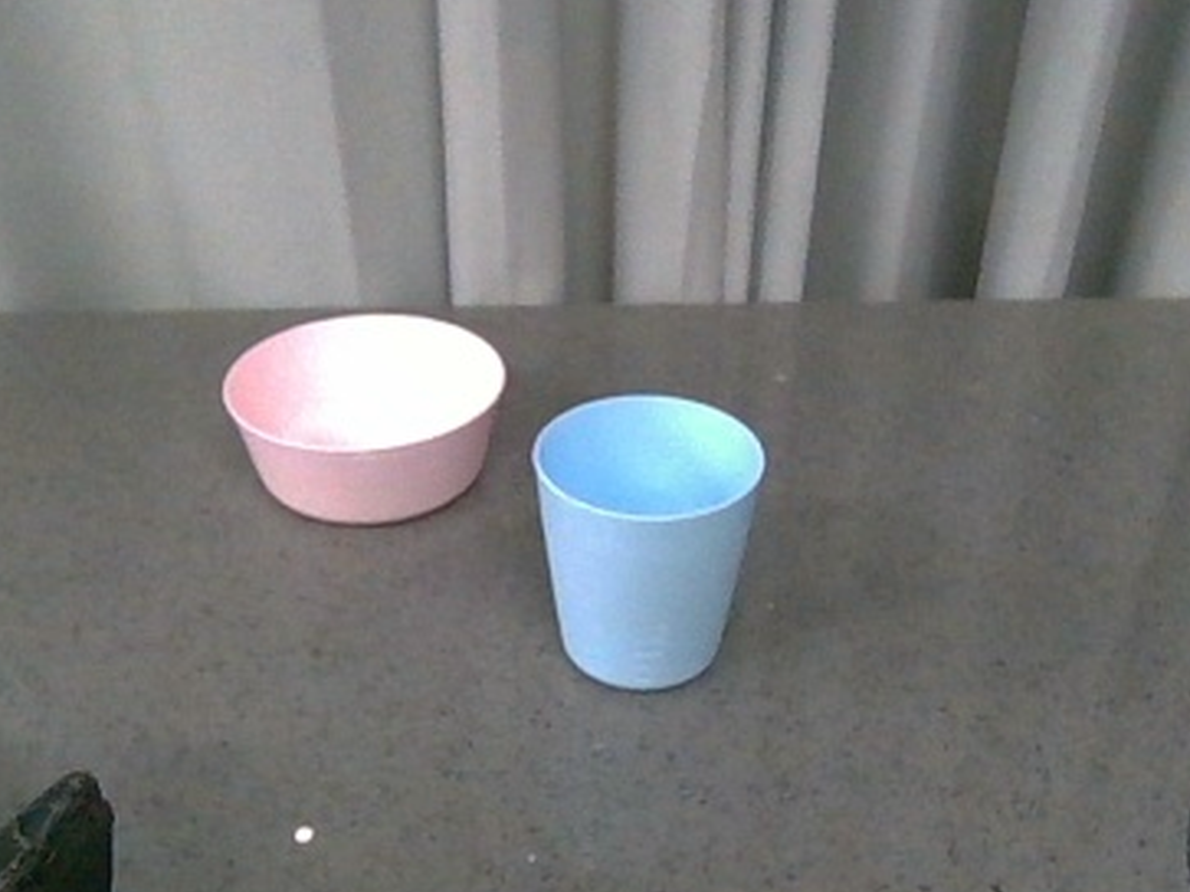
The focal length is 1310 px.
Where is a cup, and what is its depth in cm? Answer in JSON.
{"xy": [650, 480], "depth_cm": 47.3}
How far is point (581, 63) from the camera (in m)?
0.671
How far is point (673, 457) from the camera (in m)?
0.468
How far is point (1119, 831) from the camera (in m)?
0.402
